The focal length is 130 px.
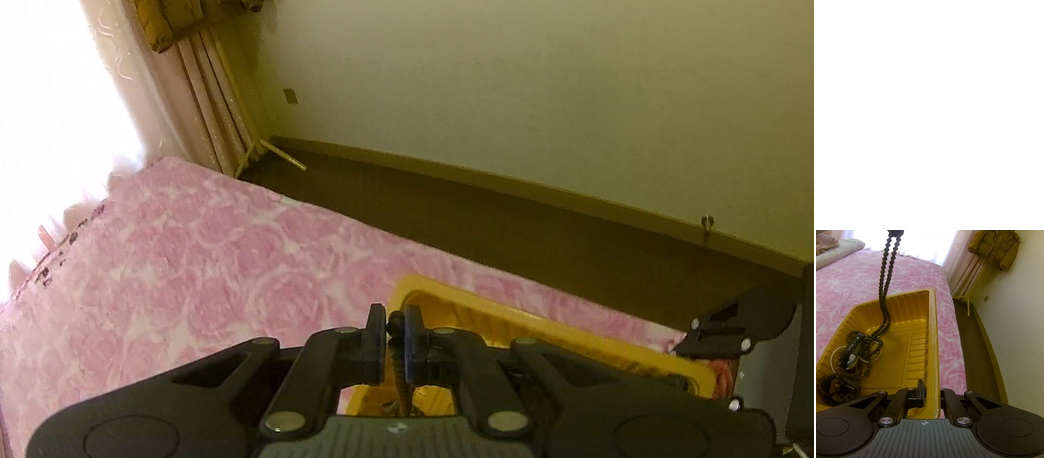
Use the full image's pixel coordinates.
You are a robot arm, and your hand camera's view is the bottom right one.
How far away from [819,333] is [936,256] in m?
1.796

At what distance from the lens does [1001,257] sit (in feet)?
3.917

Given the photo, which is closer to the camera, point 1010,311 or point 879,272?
point 879,272

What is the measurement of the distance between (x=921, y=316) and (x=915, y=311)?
0.018 meters

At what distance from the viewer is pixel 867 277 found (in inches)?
21.12

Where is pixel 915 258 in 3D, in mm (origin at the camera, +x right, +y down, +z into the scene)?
(-135, -828, 1063)

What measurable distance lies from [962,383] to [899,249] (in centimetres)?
189.3

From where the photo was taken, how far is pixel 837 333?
0.193 m

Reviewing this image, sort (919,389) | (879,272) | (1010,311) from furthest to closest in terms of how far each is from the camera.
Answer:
(1010,311)
(879,272)
(919,389)

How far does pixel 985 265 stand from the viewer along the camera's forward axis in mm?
1473

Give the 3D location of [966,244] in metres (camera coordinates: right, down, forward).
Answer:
(0.494, -1.316, 1.309)

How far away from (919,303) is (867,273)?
547mm

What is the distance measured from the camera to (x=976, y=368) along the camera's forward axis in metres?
1.237

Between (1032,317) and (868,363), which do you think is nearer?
(868,363)

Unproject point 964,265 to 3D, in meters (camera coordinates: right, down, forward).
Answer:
(0.503, -1.121, 1.577)

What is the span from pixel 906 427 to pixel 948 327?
40.3cm

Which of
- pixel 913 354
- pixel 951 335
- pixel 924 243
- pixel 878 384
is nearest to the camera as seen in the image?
pixel 878 384

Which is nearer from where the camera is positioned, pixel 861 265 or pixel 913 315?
pixel 913 315

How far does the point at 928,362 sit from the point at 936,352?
0.044ft

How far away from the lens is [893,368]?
19.0cm

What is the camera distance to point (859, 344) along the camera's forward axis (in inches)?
7.50

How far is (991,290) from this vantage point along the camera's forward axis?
1.613m

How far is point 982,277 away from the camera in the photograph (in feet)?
5.460
